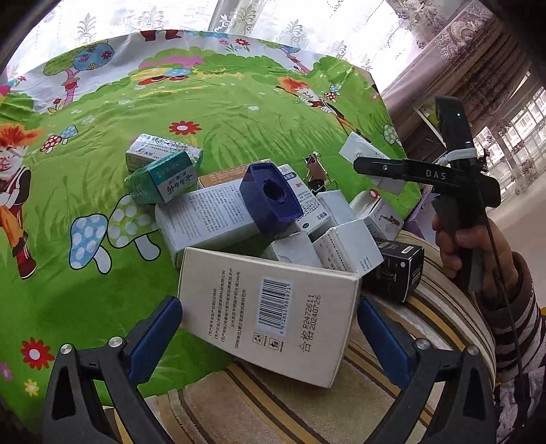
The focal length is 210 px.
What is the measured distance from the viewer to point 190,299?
0.115 metres

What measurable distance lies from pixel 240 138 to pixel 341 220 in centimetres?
16.2

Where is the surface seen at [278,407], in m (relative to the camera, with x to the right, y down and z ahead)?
(0.005, 0.097, 0.091)

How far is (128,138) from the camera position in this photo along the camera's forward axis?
187 millimetres

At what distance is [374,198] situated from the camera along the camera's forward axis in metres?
0.253

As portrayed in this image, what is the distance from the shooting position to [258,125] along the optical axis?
10.72 inches

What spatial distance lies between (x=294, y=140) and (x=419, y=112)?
1.118 m

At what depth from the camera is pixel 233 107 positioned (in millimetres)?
276

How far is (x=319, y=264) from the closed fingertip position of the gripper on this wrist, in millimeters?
45

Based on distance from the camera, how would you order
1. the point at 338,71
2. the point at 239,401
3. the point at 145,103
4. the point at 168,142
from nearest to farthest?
1. the point at 239,401
2. the point at 168,142
3. the point at 145,103
4. the point at 338,71

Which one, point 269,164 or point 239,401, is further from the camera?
point 269,164

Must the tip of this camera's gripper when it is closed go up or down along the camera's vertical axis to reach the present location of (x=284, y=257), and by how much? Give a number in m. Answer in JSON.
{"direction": "up", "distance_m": 0.021}

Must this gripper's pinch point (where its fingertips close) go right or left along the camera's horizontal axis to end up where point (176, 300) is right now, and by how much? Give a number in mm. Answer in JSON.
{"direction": "left", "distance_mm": 51}

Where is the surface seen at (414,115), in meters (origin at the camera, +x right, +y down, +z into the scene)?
(1.041, -0.866, 1.057)

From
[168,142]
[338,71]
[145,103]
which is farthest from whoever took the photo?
[338,71]

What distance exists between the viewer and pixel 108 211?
0.484ft

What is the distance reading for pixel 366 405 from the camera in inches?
3.54

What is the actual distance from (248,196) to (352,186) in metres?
0.200

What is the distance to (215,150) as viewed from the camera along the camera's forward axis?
0.224 meters

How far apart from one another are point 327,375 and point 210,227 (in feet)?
0.378

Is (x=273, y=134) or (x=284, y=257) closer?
(x=284, y=257)

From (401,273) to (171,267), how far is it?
6.98 inches

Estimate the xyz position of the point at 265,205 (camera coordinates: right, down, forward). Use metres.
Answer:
(-0.002, -0.021, 0.141)

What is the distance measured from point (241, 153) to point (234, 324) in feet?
0.650

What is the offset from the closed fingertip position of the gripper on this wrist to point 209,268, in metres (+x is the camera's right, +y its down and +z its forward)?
(-0.033, -0.017, -0.018)

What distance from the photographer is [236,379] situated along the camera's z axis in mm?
107

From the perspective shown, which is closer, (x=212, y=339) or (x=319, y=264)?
(x=212, y=339)
